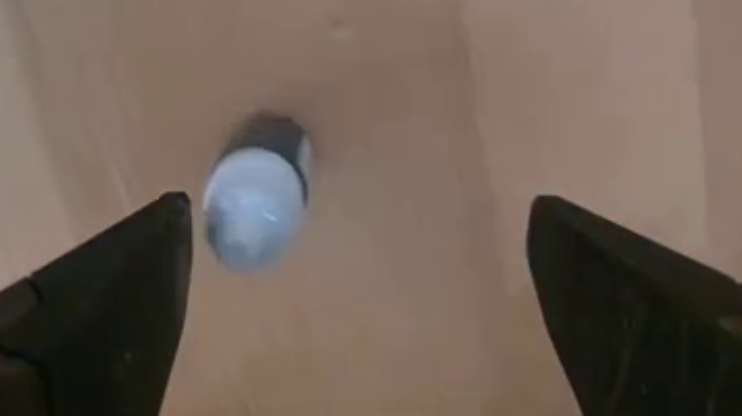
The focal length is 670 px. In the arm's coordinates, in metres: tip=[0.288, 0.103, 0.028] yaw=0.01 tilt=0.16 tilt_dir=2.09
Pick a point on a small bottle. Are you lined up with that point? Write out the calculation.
Small bottle: pixel (256, 192)
Going straight down, the gripper lands at: (370, 171)
Offset right in the picture ≈ -0.020 m
Offset up in the picture ≈ 0.006 m, ignoring height (the point only appears below the landing spot because of the viewpoint)
Picture right, in the arm's axes = (cos(yaw), sin(yaw)) = (cos(0.01), sin(0.01)) = (1.000, 0.010)
Picture up, in the arm's axes = (-sin(yaw), cos(yaw)) = (-0.010, 1.000)
Move = offset right × picture right + offset up × picture up = -0.020 × (1.000, 0.010) + 0.006 × (-0.010, 1.000) = (-0.020, 0.006) m
Target = tip + move = (0.288, 0.103) + (-0.020, 0.006) = (0.268, 0.109) m
Distance to move = √((-0.020)² + 0.006²) = 0.021 m
Lined up (within 0.02 m)? 0.021 ≥ 0.02, so no
